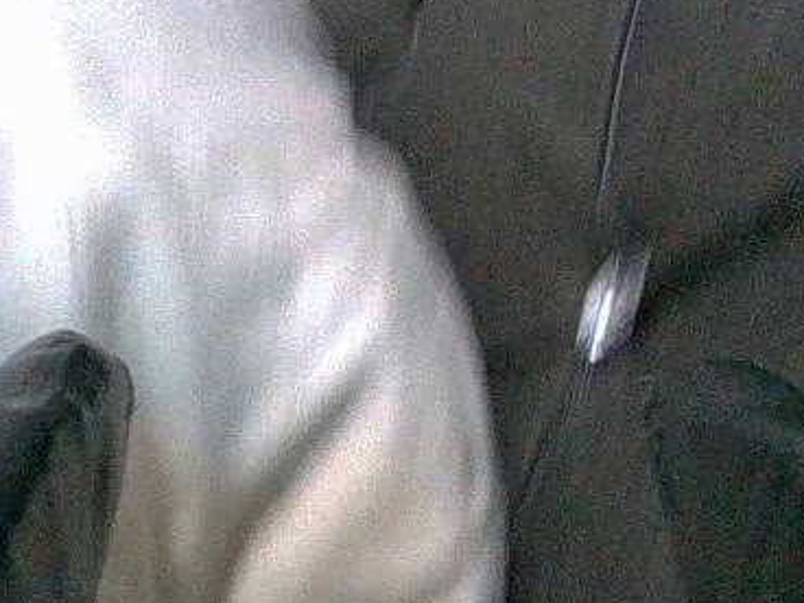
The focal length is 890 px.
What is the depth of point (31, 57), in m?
0.148
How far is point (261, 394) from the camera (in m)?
0.143
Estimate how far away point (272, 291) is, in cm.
15.1
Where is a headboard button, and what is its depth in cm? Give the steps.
Location: (608, 302)
Opposite edges: (593, 362), (626, 252)
Apparent span = √((626 - 593)² + (362 - 252)²) = 115 px
Physical span ≈ 2.6 cm
Distance from the camera = focal length · physical span / apparent span = 890 · 2.6 / 115 = 20.1 cm
